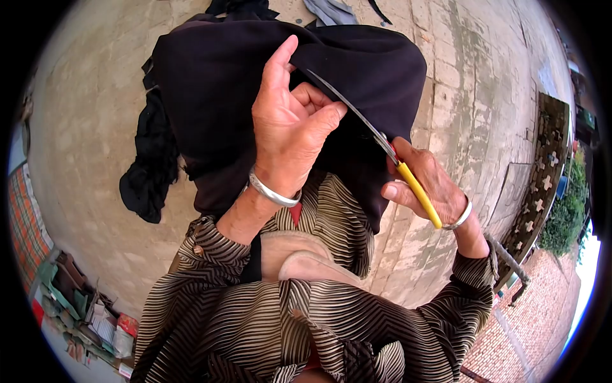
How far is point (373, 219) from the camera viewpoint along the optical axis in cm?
34.6

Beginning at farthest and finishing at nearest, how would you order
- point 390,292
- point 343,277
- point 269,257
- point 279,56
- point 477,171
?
point 390,292, point 477,171, point 343,277, point 269,257, point 279,56

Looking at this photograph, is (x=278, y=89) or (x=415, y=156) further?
(x=415, y=156)

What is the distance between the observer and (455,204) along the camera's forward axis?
176 mm

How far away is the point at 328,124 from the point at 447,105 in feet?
3.023

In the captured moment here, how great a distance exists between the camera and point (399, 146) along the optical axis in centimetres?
21.1

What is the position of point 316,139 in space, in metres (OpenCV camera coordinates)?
(0.007, -0.043, 0.155)

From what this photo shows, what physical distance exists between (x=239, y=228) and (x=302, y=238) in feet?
0.358

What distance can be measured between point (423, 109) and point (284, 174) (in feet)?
2.754

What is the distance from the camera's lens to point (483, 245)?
0.603ft

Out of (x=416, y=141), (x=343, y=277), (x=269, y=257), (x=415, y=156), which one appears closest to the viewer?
(x=415, y=156)

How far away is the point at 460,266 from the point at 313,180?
30.1 centimetres

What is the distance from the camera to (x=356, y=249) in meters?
0.308

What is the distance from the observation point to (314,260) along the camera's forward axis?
0.277m

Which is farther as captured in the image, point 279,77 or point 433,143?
point 433,143

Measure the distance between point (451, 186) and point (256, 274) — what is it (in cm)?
27.8

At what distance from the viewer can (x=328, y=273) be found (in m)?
0.280

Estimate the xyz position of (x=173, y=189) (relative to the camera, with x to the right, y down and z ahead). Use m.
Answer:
(-0.582, -0.013, 0.713)

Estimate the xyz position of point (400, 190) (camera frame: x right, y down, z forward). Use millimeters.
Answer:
(89, -2, 172)

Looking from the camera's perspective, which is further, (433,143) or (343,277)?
(433,143)

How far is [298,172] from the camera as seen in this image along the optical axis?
0.532ft

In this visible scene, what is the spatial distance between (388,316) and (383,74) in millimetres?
281

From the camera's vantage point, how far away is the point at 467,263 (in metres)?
0.209
